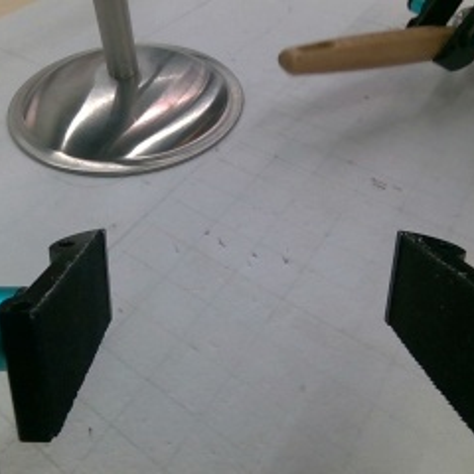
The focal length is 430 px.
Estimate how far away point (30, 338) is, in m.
0.070
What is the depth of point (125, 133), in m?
0.248
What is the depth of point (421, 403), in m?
0.153
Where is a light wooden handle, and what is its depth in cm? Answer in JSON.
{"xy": [411, 44], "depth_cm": 24.9}
